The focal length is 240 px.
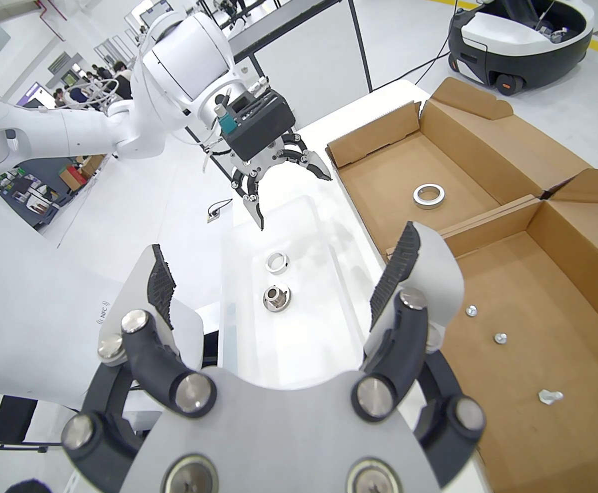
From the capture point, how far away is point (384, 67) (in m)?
2.046

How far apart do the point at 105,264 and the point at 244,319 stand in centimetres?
246.5

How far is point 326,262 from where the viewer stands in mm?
460

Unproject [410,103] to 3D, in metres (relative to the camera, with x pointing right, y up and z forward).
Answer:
(0.239, 0.308, 0.497)

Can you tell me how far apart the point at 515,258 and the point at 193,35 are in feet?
1.695

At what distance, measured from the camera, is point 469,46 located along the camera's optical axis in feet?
4.358

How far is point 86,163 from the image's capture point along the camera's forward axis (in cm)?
363.3

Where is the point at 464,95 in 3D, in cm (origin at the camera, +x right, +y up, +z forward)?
(36.5, 33.2, 50.0)

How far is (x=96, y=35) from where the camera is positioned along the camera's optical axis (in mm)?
4007

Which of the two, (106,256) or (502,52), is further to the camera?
(106,256)

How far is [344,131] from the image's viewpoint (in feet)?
2.138

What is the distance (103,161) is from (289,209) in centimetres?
516.2

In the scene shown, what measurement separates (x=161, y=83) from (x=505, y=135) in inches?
23.40

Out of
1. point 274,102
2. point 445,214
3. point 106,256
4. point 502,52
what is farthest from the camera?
point 106,256

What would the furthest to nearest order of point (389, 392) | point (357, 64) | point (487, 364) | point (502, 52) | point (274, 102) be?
point (502, 52)
point (357, 64)
point (487, 364)
point (274, 102)
point (389, 392)

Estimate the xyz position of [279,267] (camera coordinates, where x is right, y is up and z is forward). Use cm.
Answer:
(-4.4, -4.2, 48.4)

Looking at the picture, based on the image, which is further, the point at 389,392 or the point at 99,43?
the point at 99,43

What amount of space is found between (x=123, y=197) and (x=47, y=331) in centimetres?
331.6

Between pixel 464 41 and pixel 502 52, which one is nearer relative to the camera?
pixel 502 52

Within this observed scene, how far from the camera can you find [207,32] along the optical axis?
0.843 ft

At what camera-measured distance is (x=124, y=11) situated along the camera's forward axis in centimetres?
381.8

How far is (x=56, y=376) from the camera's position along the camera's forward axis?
1.008 ft

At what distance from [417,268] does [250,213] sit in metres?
0.281
